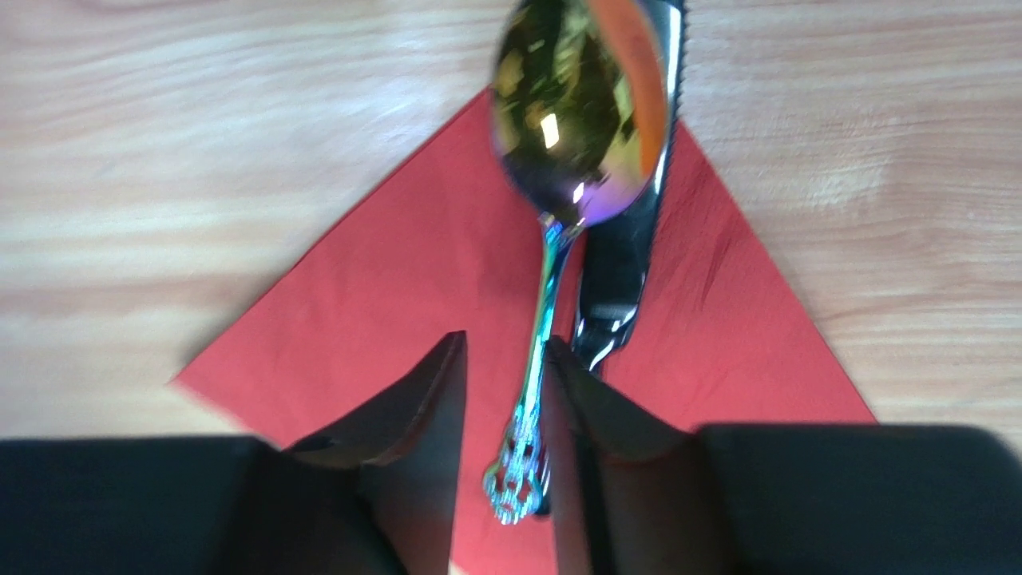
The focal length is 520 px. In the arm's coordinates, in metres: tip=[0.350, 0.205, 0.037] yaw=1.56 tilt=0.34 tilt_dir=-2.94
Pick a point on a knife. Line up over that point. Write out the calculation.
Knife: pixel (618, 263)
Spot straight below the gripper: (507, 307)
Error right in the image ≈ 0.033 m
Error up in the image ≈ 0.018 m
Image right, in the arm's axes = (cos(yaw), sin(yaw)) = (cos(1.56), sin(1.56)) = (0.011, 1.000)
Image up, in the arm's axes = (-sin(yaw), cos(yaw)) = (-1.000, 0.011)
Move = error right · image right + error up · image up = 0.033 · (0.011, 1.000) + 0.018 · (-1.000, 0.011) = (-0.018, 0.033) m
New position = tip + move = (0.350, 0.205) + (-0.018, 0.033) = (0.332, 0.238) m
Length of the move = √((-0.018)² + 0.033²) = 0.038 m
Lined up before the move (within 0.02 m)? 0.038 ≥ 0.02, so no
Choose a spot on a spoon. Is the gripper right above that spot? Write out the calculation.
Spoon: pixel (576, 108)
Spot straight below the gripper: (507, 307)
Error right in the image ≈ 0.016 m
Error up in the image ≈ 0.067 m
Image right, in the arm's axes = (cos(yaw), sin(yaw)) = (cos(1.56), sin(1.56)) = (0.011, 1.000)
Image up, in the arm's axes = (-sin(yaw), cos(yaw)) = (-1.000, 0.011)
Move = error right · image right + error up · image up = 0.016 · (0.011, 1.000) + 0.067 · (-1.000, 0.011) = (-0.067, 0.017) m
New position = tip + move = (0.350, 0.205) + (-0.067, 0.017) = (0.283, 0.222) m
Length of the move = √((-0.067)² + 0.017²) = 0.069 m
Lined up (within 0.02 m)? 0.069 ≥ 0.02, so no
